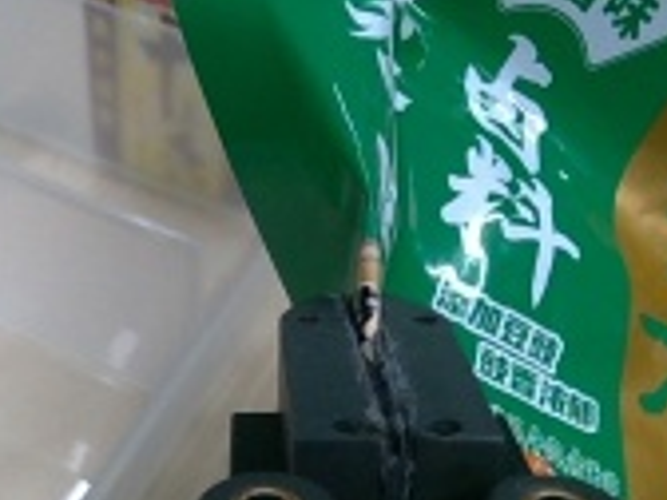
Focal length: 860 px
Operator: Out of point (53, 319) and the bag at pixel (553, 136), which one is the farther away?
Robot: point (53, 319)
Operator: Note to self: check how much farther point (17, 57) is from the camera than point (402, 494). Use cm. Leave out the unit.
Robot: 19.9
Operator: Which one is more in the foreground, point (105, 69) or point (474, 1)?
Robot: point (474, 1)
